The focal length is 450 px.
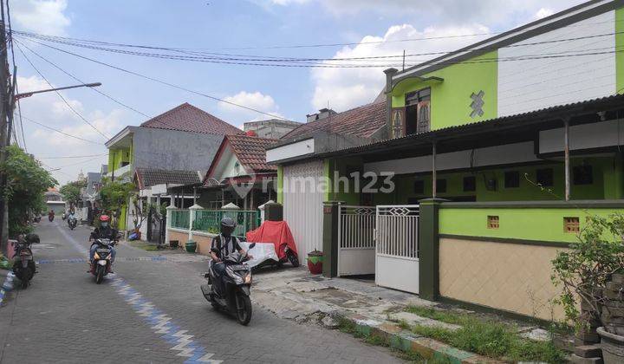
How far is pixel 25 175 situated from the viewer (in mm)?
11438

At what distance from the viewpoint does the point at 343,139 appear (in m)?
12.6

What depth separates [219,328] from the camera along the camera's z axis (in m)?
6.51

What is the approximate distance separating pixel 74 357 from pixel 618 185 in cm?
883

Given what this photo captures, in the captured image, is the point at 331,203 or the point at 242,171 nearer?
the point at 331,203

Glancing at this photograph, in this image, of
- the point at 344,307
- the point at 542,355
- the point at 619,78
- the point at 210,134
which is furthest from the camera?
the point at 210,134

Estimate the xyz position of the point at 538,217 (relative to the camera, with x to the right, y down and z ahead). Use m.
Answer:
(3.20, 0.50, 6.34)

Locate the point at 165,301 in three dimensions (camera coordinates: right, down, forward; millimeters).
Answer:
(-2745, 2240, 8445)

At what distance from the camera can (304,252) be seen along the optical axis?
40.9 feet

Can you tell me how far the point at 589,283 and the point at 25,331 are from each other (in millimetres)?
6942

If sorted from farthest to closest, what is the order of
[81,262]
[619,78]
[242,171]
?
[242,171]
[81,262]
[619,78]

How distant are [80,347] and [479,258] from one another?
5827mm

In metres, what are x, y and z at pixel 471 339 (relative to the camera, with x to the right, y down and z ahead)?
(1.88, 1.86, 5.30)

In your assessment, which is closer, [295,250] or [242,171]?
[295,250]

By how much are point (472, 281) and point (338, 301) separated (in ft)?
7.83

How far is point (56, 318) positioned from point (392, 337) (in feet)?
16.6

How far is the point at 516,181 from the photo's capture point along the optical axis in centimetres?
1017

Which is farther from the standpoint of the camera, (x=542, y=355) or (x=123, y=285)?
(x=123, y=285)

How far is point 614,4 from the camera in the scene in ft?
30.8

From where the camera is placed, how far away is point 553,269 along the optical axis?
5.79 m

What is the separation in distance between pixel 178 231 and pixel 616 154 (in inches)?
674

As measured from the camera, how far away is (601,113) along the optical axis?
21.8ft

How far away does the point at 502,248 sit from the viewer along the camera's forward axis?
686 centimetres
